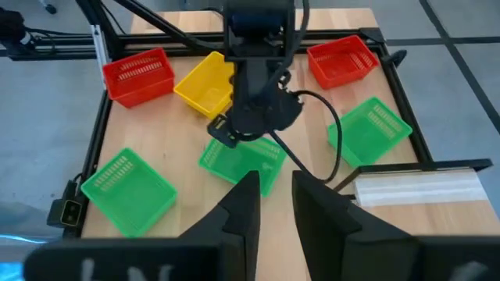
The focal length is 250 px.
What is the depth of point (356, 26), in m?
0.765
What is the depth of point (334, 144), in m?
0.567
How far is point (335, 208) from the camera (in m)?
0.071
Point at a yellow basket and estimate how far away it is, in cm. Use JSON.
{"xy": [204, 89], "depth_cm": 64.4}
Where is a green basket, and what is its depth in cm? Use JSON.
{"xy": [127, 190], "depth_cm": 52.8}
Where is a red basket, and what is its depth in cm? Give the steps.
Position in the image: (139, 74)
Edges: (108, 89), (170, 67)
Size in pixels = √((170 - 108)² + (89 - 67)²) = 66 px
True size ≈ 15.8 cm
Distance from the camera = focal length · true size / size in pixels = 250 · 15.8 / 66 = 59.8 cm
